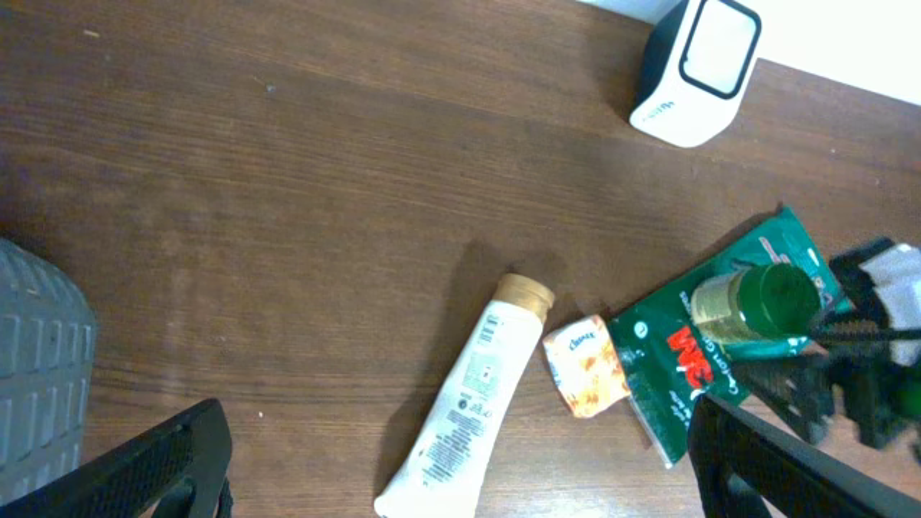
Q1. Which is nearer the right edge of the frame, the tan cap at (x=523, y=292) or the green ribbed cap at (x=779, y=294)?
A1. the green ribbed cap

Q2. Poking the green ribbed cap at (x=779, y=294) so it moves away from the image's vertical centre line: right or left side?
A2. left

